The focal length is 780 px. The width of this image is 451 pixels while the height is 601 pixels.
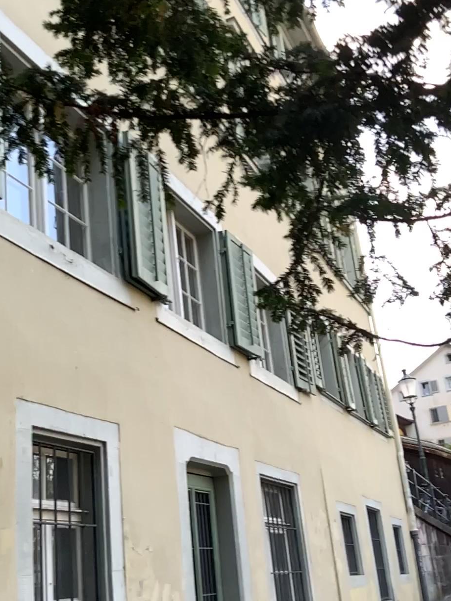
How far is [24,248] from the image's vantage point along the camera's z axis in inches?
181

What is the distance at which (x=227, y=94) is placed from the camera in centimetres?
172

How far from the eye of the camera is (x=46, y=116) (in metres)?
1.82

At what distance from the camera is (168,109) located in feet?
5.96

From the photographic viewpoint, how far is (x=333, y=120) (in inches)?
32.4

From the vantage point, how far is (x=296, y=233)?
1.98m

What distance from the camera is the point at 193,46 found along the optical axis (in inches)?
78.2
